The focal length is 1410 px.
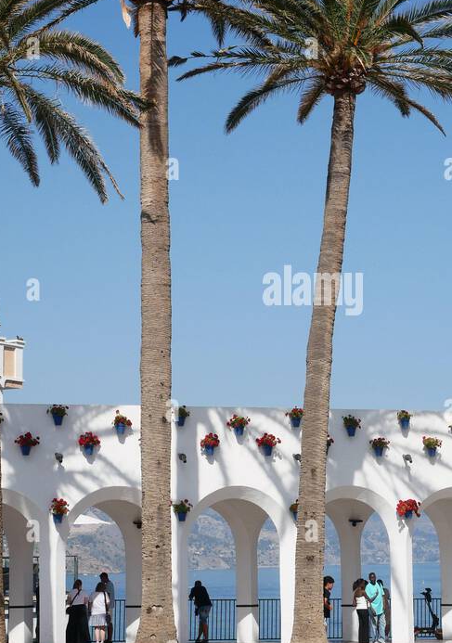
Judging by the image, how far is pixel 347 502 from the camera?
38.8 meters

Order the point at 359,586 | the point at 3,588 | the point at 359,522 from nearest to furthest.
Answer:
the point at 3,588
the point at 359,586
the point at 359,522

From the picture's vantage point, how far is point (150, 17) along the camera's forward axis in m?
28.4

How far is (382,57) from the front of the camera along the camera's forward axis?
95.4ft

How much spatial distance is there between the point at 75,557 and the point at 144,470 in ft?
22.0

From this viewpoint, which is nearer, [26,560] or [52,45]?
[52,45]

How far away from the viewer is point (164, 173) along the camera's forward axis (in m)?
28.3

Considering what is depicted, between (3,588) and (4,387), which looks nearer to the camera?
(3,588)

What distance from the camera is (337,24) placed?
93.6 feet

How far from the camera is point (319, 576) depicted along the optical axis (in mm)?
28642

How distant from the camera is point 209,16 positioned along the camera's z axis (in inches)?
1171

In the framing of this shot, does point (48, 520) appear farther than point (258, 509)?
No

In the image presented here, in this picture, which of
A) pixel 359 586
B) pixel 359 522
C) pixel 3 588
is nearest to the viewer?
pixel 3 588

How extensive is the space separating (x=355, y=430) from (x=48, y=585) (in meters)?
8.09

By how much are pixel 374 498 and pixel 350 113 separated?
966 cm

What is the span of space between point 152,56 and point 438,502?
15.9 metres

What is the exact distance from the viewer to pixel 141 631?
89.5ft

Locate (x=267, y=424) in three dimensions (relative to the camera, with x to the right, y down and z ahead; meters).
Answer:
(0.97, 2.38, 32.61)

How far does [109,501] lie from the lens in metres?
37.7

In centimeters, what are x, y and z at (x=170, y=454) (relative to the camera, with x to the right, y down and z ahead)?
(-111, 265, 2829)

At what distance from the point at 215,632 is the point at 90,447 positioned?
16.4 m

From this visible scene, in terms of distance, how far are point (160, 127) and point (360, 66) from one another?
4.32 m

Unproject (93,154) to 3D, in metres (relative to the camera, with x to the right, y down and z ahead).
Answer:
(-2.75, -3.48, 29.63)
